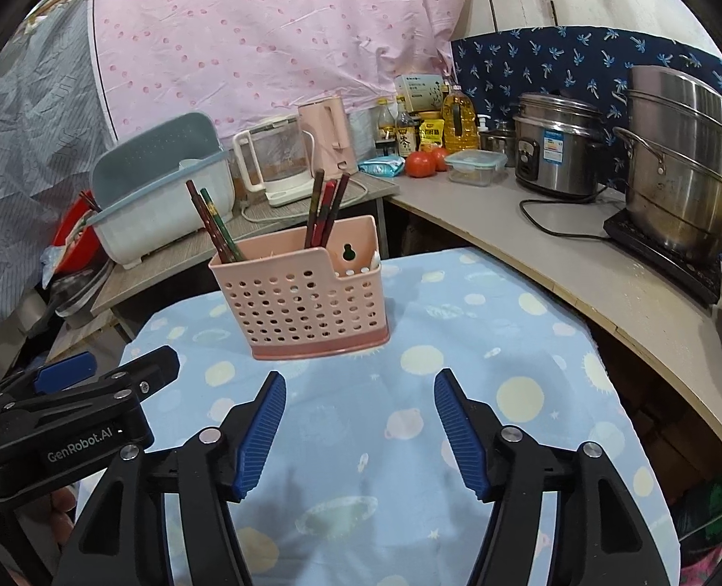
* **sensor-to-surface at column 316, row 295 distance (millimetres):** 315
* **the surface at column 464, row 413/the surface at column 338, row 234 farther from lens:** surface at column 338, row 234
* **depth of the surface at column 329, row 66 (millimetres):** 763
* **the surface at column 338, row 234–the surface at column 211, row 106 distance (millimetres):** 733
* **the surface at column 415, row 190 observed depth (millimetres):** 713
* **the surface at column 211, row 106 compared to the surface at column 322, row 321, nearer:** surface at column 322, row 321
